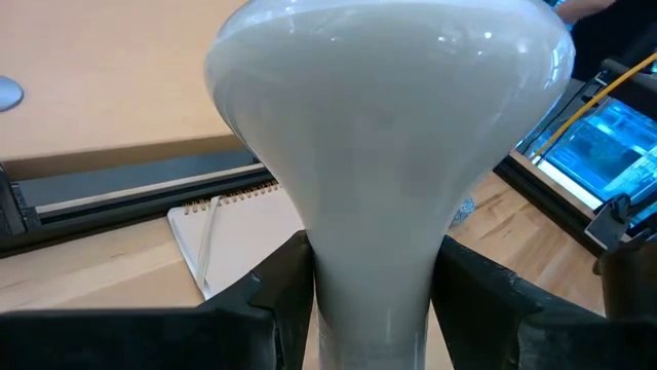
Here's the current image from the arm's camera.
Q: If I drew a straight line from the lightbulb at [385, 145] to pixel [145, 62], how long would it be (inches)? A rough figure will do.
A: 20
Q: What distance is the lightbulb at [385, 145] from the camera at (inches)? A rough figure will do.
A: 3
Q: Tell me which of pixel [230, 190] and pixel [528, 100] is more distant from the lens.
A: pixel [230, 190]
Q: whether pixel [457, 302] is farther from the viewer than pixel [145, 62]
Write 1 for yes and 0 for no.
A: 0
